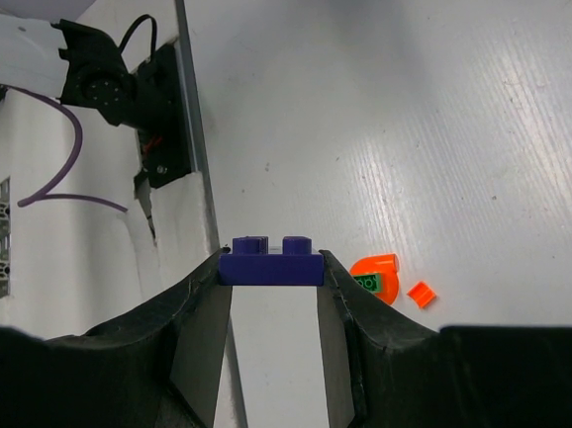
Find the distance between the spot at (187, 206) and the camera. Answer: From the look of it, the spot at (187, 206) is 0.478 metres from the camera.
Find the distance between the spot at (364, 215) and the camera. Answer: From the look of it, the spot at (364, 215) is 0.355 metres from the camera.
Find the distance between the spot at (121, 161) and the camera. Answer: From the look of it, the spot at (121, 161) is 0.588 metres from the camera.
